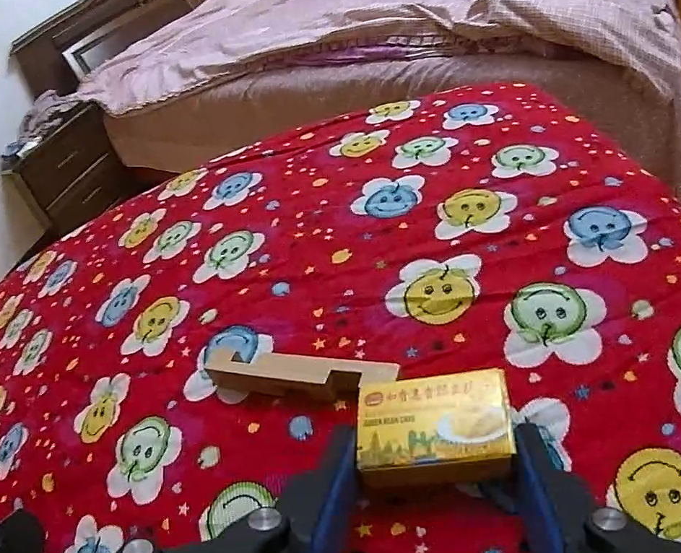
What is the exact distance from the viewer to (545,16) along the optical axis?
0.552m

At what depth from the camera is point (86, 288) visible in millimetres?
267

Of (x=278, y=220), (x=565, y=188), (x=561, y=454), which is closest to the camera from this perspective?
(x=561, y=454)

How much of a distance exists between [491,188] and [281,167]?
0.144 m

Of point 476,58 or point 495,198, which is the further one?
point 476,58

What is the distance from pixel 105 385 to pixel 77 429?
0.026 metres

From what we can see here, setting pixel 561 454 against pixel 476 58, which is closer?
pixel 561 454

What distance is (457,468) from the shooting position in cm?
10.1

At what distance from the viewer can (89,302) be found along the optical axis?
0.252 meters

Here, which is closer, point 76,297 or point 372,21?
point 76,297

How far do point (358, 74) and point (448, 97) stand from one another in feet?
1.924

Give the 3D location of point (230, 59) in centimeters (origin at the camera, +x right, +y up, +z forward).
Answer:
(-32.1, 58.4, 107.7)

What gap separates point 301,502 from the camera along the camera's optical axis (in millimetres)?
84

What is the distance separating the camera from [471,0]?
67.5 centimetres

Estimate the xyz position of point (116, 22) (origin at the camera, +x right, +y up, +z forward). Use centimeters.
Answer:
(-114.3, 122.6, 169.0)

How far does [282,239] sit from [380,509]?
0.145 meters

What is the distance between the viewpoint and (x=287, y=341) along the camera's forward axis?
0.566ft

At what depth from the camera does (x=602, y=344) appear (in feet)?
0.410

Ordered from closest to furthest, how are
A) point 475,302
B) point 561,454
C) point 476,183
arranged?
point 561,454, point 475,302, point 476,183

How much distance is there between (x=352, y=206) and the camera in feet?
0.743

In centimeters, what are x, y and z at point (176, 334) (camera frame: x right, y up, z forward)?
(-7.8, -2.5, 19.8)

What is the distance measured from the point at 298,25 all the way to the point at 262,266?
1033mm

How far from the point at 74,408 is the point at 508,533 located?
0.662 ft
